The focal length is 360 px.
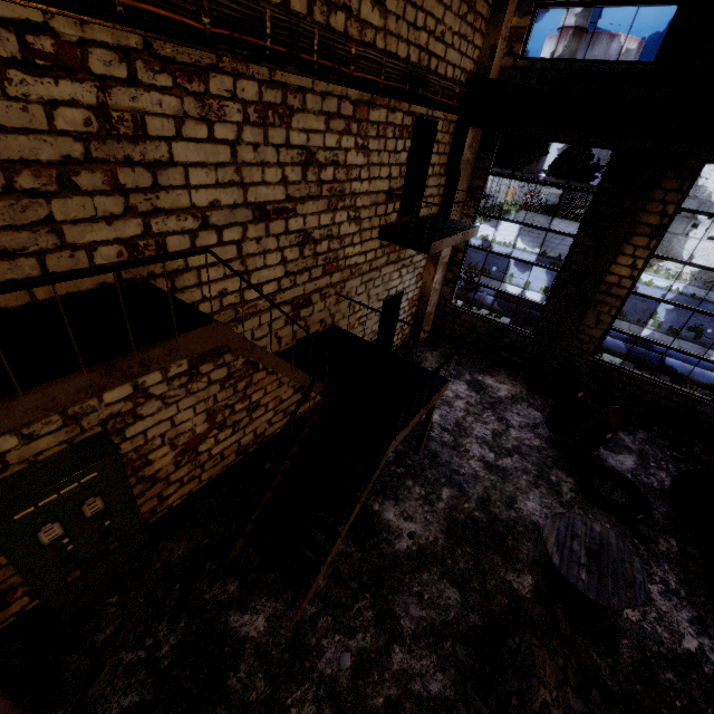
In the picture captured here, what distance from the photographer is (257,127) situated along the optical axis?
191 inches

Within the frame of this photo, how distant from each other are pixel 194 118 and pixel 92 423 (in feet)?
13.2

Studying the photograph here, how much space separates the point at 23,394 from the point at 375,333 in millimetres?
8435

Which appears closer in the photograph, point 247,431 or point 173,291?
point 173,291

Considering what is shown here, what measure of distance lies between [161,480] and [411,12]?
9226mm

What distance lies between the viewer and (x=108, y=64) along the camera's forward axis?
338 cm

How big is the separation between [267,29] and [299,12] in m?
0.70

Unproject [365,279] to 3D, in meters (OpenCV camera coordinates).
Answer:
(0.21, -1.91, 8.77)

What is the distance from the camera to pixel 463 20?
7656mm

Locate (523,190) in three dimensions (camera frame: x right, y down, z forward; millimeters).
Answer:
(20600, -20600, 44094)

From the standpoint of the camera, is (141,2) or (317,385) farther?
(317,385)

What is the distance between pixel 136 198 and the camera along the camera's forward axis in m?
4.02

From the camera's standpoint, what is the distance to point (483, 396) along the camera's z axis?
10.5 metres

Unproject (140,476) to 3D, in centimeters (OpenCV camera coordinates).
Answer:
(-345, 191, 568)

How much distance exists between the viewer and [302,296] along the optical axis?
7102mm

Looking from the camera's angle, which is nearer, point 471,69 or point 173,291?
point 173,291

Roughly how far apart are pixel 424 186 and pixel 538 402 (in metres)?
6.92

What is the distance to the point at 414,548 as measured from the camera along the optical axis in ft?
21.1

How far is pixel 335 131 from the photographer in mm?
6004

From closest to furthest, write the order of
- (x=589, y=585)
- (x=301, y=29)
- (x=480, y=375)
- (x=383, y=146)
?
(x=301, y=29), (x=589, y=585), (x=383, y=146), (x=480, y=375)

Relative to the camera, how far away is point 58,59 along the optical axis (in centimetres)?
310

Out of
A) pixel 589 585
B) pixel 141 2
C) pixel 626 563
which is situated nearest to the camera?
pixel 141 2

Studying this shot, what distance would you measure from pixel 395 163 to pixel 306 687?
925cm
